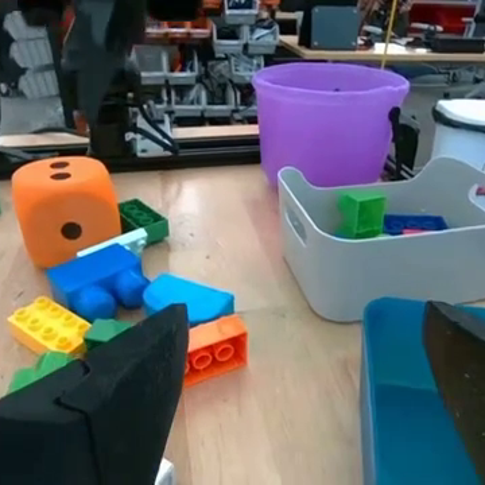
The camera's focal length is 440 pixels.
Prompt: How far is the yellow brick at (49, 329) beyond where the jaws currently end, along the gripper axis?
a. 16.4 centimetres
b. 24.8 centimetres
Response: a. 16.4 centimetres

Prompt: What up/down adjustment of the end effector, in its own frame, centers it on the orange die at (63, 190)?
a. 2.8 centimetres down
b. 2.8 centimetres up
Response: a. 2.8 centimetres down

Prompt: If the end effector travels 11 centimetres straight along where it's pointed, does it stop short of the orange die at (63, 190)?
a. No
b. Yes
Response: b. Yes

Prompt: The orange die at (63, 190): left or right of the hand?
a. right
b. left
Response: b. left

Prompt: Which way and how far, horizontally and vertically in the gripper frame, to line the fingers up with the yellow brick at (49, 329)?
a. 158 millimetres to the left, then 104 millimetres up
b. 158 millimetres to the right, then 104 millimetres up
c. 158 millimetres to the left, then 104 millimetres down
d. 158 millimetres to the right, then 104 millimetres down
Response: c. 158 millimetres to the left, then 104 millimetres down

